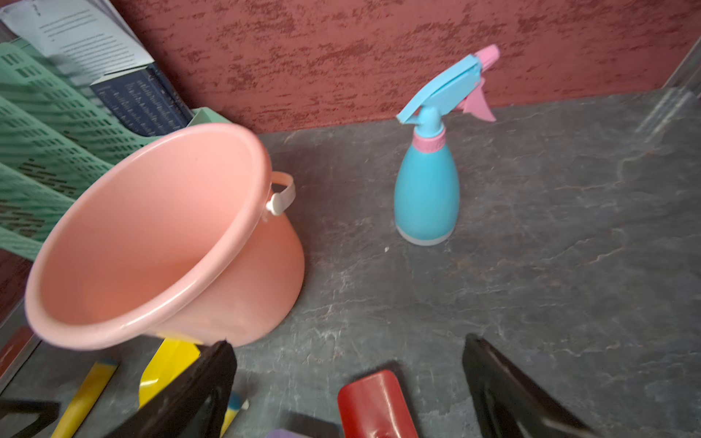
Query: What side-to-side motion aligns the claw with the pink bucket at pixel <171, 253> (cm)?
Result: left 22.1cm
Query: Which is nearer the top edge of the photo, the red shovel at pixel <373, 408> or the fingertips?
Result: the fingertips
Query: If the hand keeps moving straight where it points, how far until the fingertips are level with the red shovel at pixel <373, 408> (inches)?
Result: 3.0in
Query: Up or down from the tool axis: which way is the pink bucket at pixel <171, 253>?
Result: down
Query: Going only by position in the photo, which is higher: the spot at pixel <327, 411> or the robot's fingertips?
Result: the robot's fingertips
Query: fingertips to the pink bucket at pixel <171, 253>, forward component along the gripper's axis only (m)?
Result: 0.192m
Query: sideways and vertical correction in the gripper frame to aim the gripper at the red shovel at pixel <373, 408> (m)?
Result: right 0.027m / down 0.183m
